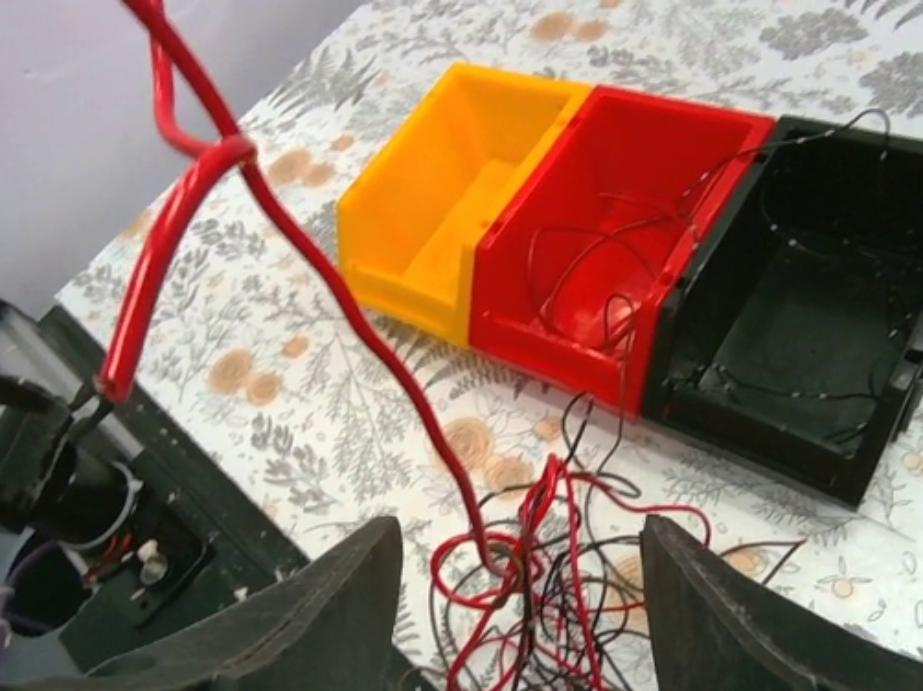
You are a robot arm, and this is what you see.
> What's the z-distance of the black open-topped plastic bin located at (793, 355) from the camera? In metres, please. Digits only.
0.408
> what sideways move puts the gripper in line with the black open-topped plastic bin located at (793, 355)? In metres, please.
right: 0.151
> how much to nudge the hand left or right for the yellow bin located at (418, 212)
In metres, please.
left: 0.079
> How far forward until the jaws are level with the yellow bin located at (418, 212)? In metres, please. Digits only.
0.382
